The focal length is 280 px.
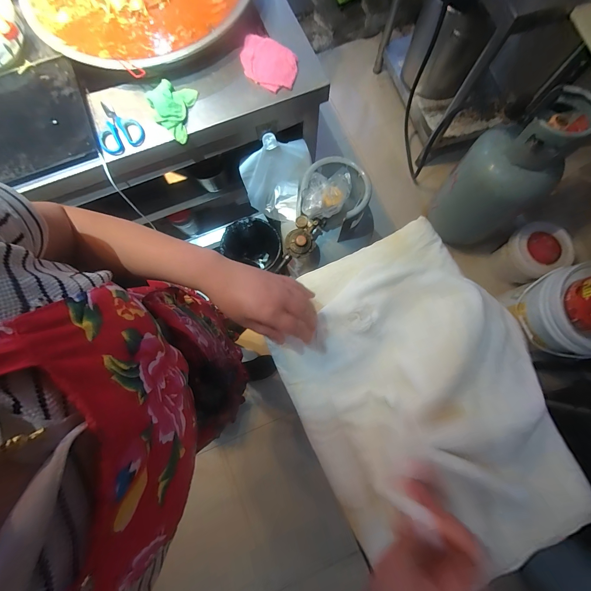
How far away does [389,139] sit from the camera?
1.74 meters

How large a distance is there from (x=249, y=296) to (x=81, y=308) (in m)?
0.16

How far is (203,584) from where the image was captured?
1.27m

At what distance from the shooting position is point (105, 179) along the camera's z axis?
70.2 centimetres

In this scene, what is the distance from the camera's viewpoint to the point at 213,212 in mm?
1287

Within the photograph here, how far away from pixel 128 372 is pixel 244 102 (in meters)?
0.70

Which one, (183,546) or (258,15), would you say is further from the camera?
(183,546)

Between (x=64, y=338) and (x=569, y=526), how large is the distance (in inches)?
25.91

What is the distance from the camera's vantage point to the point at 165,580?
129.3 cm

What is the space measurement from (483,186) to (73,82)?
4.334 feet

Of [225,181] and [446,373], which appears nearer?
[446,373]

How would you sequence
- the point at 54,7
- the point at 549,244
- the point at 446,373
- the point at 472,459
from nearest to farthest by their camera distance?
the point at 472,459 < the point at 446,373 < the point at 54,7 < the point at 549,244

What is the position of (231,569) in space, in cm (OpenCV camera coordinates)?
(-29.1, 124.3, 128.9)

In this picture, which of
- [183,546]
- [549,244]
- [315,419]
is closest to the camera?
[315,419]

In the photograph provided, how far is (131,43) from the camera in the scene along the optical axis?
0.68 metres

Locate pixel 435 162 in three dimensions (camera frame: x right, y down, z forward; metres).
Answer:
(0.771, -0.733, 1.567)

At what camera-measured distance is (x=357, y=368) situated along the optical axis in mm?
452

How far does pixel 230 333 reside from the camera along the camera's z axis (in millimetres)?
807

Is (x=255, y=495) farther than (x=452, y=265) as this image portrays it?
Yes

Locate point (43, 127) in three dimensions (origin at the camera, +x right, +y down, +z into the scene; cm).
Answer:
(-56.6, -37.6, 63.7)

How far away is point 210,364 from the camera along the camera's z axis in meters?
0.43

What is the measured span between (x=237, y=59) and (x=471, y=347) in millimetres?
828

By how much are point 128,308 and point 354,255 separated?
354mm
